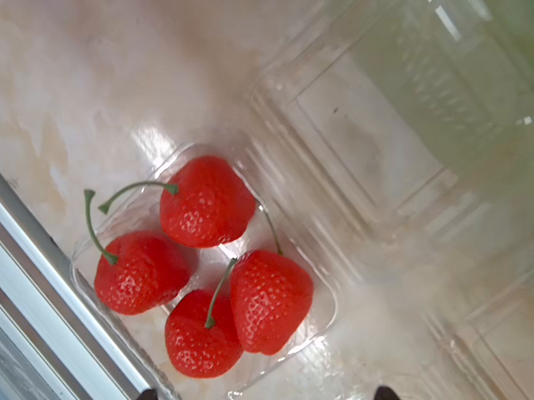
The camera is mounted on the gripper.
| the small glossy red strawberry at (x=272, y=287) aperture needed | 3.6 centimeters |
| the small glossy red strawberry at (x=272, y=287) depth | 15.9 centimeters |
